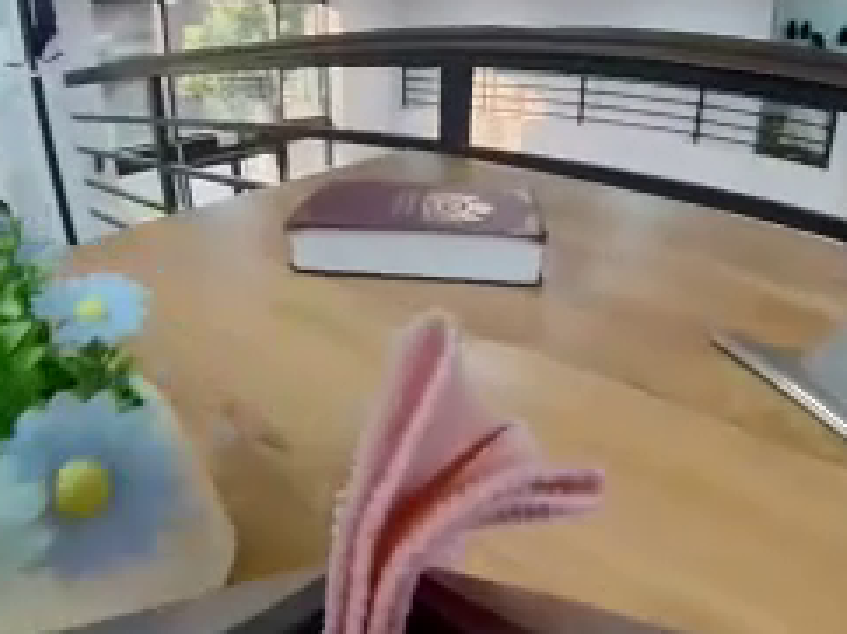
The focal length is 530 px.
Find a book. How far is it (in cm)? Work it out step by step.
Location: (355, 225)
Edge pixels: (288, 222), (543, 237)
Size in pixels = sqrt((543 - 288)^2 + (237 - 222)^2) = 255 px
Physical size ≈ 21.0 cm
Depth = focal length * physical size / size in pixels = 530 * 21.0 / 255 = 43.6 cm
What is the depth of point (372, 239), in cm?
43.2
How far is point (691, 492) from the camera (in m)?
0.23
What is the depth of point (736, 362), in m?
0.33
